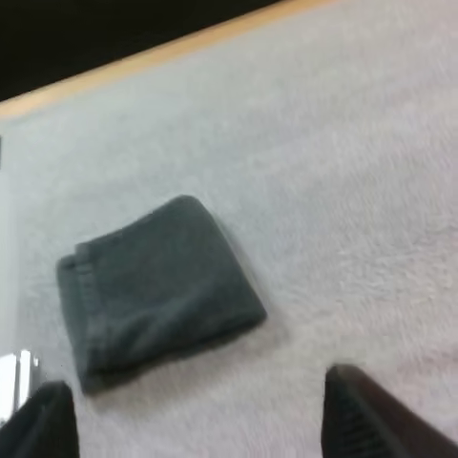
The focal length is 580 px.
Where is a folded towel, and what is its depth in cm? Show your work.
Pixel: (153, 291)
Edges: (67, 328), (234, 254)
Apparent size = √((234 - 67)² + (328 - 254)²) = 183 px
Real size ≈ 14.3 cm
Depth = focal length · real size / apparent size = 580 · 14.3 / 183 = 45.3 cm
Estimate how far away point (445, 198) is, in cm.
44.8
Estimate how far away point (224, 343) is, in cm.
42.0
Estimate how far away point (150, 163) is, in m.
0.583
